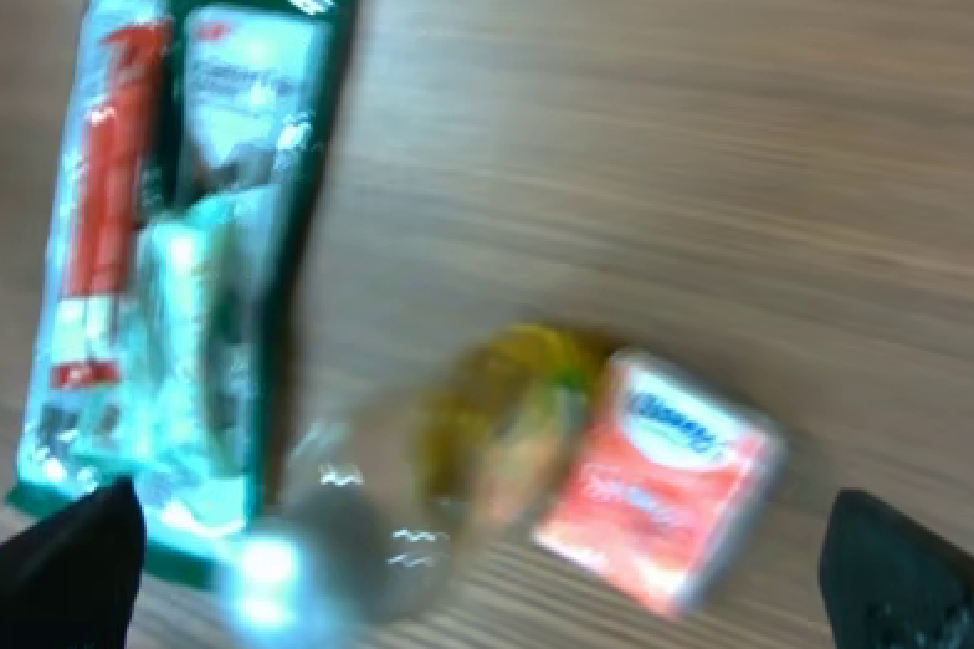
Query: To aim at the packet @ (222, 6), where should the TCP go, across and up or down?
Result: left: 109 mm / up: 18 mm
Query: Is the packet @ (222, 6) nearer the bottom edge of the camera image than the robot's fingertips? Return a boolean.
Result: false
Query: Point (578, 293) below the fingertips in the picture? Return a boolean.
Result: false
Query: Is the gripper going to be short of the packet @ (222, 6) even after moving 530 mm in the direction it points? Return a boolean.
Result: false
